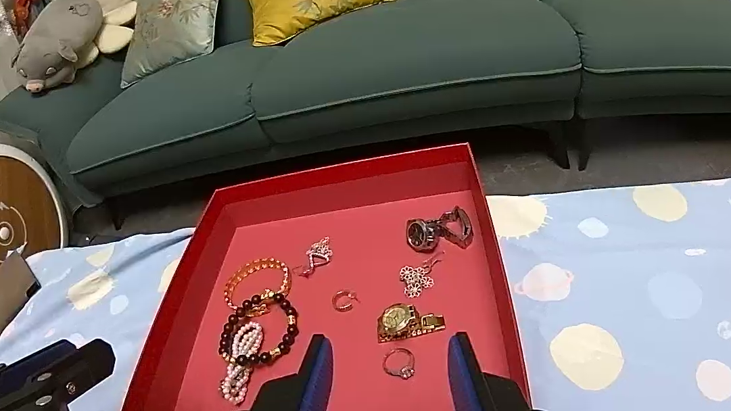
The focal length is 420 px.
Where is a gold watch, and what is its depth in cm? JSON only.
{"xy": [401, 322], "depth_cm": 26.0}
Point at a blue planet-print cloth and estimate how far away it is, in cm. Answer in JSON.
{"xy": [645, 332], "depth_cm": 22.6}
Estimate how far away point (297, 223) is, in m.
0.385
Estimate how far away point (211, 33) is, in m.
1.086
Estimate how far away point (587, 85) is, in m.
0.749
